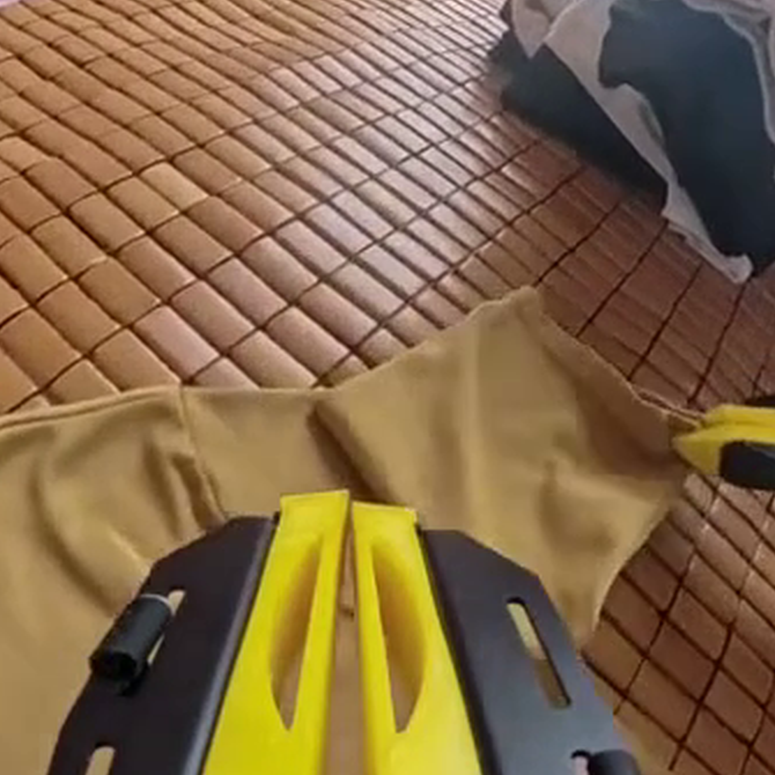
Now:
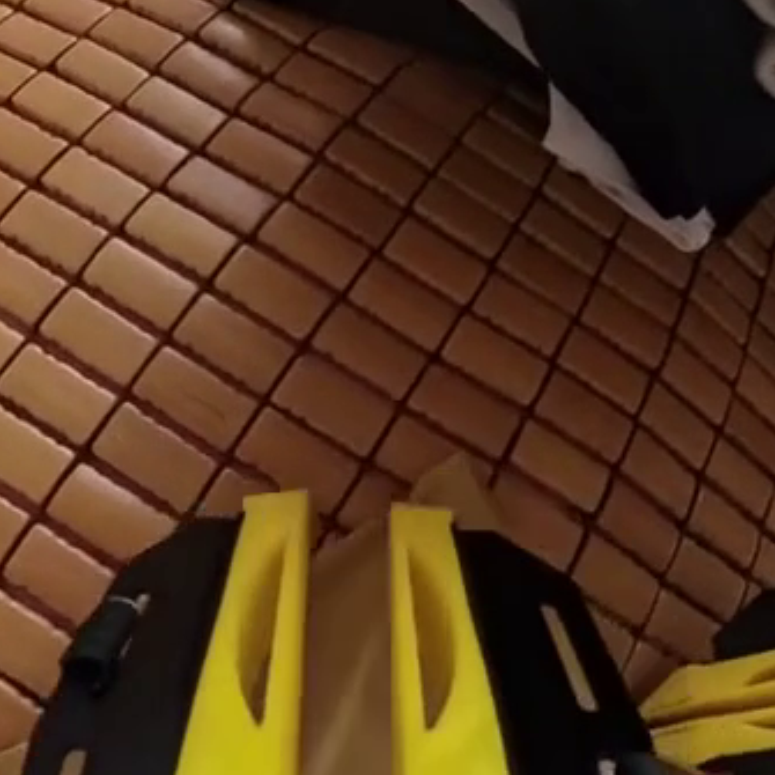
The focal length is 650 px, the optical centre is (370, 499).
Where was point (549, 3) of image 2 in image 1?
[678, 133]
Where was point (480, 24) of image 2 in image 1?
[631, 149]
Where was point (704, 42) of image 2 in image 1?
[749, 159]
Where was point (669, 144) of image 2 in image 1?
[730, 214]
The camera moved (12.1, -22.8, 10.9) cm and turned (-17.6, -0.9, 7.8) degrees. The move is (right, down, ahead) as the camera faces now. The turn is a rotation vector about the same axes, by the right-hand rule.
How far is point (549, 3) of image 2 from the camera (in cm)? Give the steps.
In image 1: (678, 133)
Lens distortion: too large to triangulate
Depth by eye ≈ 18.4 cm
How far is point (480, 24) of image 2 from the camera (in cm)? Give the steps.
In image 1: (631, 149)
Lens distortion: too large to triangulate
Depth by eye ≈ 23.4 cm
